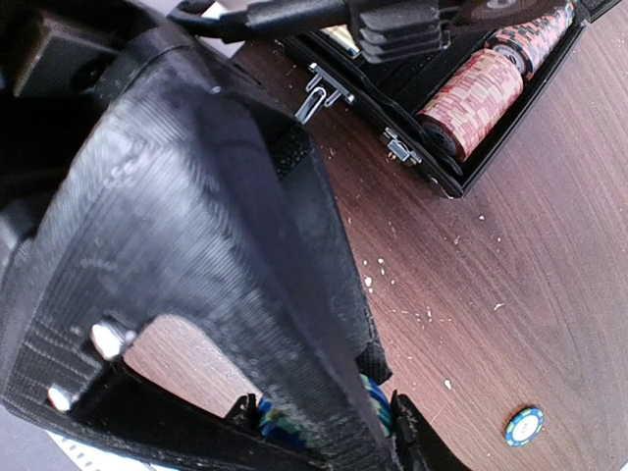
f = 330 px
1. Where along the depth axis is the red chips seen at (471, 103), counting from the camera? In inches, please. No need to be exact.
Looks like 6 in.
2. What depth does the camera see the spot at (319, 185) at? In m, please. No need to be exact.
I'd estimate 0.09 m.
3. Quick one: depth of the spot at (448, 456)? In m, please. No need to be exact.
The depth is 0.06 m.
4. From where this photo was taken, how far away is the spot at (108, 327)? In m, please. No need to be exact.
It's roughly 0.04 m from the lens.
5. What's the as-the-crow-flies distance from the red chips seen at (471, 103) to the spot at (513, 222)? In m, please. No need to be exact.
I'd say 0.10 m.
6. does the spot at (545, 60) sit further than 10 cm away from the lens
Yes
